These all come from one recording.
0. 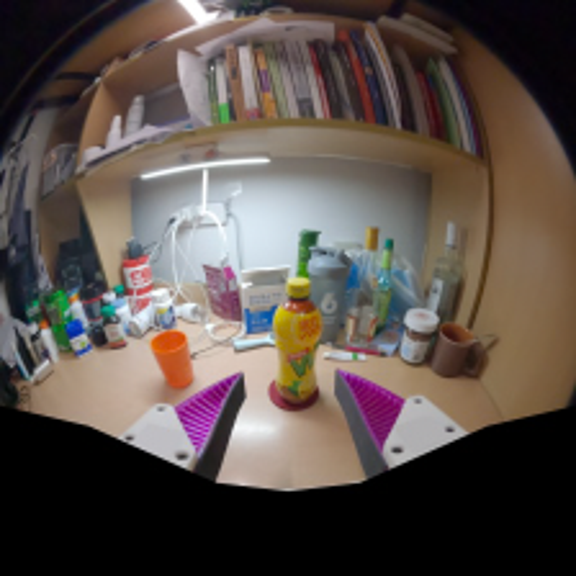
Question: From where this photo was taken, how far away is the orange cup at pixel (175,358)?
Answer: 339 mm

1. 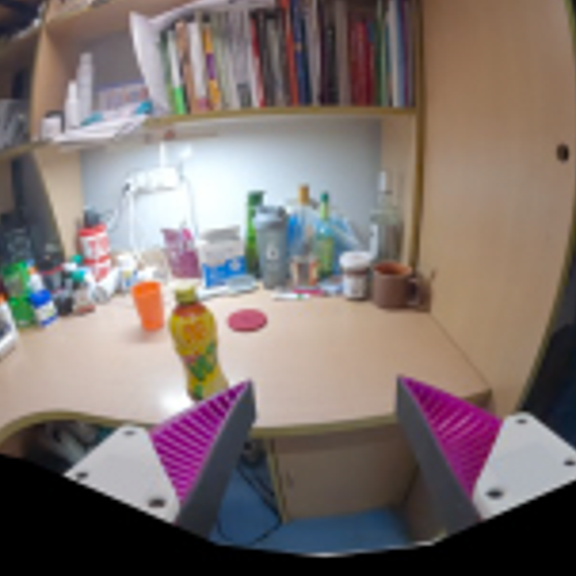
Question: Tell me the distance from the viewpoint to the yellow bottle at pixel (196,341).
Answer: 439 mm

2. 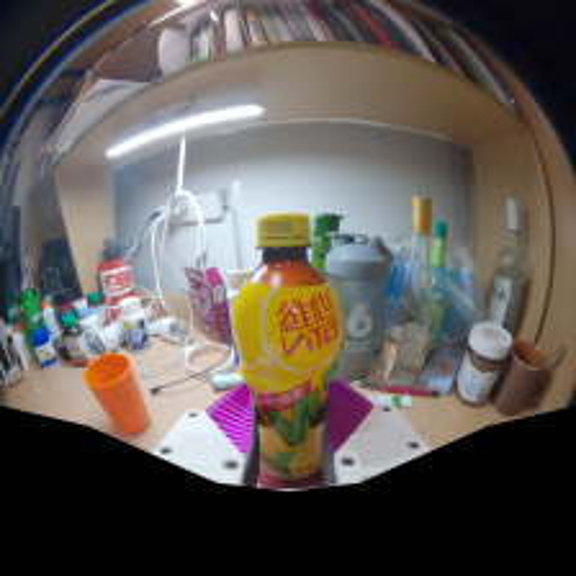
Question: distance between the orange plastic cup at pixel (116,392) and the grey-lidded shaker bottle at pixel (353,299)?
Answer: 310 mm

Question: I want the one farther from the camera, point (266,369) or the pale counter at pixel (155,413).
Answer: the pale counter at pixel (155,413)

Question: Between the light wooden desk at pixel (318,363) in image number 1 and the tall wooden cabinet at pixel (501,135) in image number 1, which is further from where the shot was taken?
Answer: the light wooden desk

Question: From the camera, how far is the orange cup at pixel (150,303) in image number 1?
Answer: 703 mm

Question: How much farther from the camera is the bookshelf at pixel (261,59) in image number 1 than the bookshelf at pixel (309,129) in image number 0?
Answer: 326 mm

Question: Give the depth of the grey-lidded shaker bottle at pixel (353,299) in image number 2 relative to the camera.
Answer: 277 mm

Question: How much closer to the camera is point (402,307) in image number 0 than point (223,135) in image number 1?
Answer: 448 mm

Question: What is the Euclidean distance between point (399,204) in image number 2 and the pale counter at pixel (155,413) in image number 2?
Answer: 667 mm

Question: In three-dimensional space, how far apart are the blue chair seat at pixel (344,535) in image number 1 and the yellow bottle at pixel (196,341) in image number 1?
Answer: 1014 mm

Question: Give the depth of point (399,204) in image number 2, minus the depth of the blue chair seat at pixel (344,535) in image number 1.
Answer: -435 mm

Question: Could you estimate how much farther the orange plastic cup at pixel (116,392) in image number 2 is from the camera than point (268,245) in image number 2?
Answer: 77 mm

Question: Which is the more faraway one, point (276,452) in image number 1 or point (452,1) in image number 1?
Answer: point (276,452) in image number 1

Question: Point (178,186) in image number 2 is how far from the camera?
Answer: 329 mm

